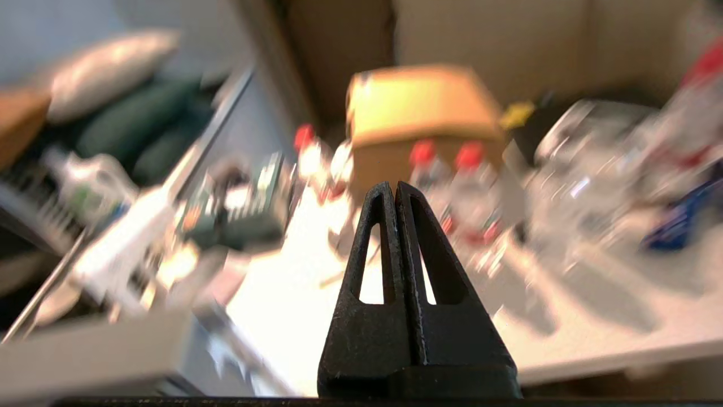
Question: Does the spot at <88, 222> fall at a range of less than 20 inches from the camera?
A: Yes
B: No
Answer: B

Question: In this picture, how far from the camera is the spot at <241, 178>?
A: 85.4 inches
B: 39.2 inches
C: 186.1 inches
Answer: B

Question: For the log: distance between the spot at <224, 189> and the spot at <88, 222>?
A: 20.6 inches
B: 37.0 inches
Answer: A

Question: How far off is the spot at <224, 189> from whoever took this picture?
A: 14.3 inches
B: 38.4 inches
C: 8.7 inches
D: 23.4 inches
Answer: B

